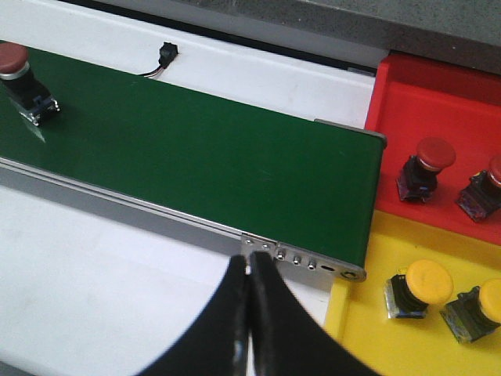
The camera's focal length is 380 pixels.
[request] Starting from the centre of the picture, which direction leads toward the red button at (12, 54), right or left?
[reply] Left
[request] To push the red button at (12, 54) off the farther of the photo's left and right edges, which side of it do I poke, left or right?
[reply] Left
[request] If you guide a person facing the camera toward the yellow button at (428, 281) by clock directions, with 12 straight ahead, is it closer to 9 o'clock or 3 o'clock?
[reply] 9 o'clock
